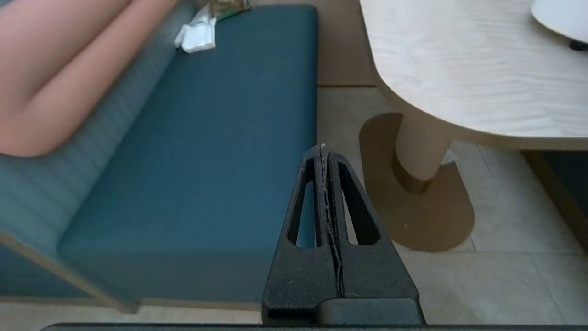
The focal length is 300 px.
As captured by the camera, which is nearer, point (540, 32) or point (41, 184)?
point (540, 32)

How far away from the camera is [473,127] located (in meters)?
0.354

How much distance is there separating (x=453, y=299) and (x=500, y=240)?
0.994ft

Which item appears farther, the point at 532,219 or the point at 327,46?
the point at 327,46

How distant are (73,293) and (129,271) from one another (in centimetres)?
32.7

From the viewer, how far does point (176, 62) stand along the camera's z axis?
1069 millimetres

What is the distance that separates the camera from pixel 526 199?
44.88 inches

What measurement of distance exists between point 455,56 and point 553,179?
40.97 inches

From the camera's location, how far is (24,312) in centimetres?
95.5

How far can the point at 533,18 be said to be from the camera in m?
0.518

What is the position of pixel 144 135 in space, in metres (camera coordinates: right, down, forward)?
(-0.427, -0.098, 0.841)

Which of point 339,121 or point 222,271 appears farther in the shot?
point 339,121

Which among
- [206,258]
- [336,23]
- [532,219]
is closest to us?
[206,258]

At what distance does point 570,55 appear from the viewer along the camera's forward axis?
0.442m

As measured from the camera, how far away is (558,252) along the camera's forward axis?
1007 millimetres

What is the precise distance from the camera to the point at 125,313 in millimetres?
915

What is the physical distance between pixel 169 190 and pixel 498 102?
664 mm

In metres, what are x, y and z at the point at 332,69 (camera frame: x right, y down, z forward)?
(0.198, -0.530, 1.570)

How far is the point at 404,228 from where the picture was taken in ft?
3.518

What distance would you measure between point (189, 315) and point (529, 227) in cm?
120.5

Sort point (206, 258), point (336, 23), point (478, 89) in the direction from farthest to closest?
point (336, 23) → point (206, 258) → point (478, 89)

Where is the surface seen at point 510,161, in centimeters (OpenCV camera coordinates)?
(92.0, -3.5, 125.9)

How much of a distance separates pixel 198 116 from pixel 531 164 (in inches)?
52.85
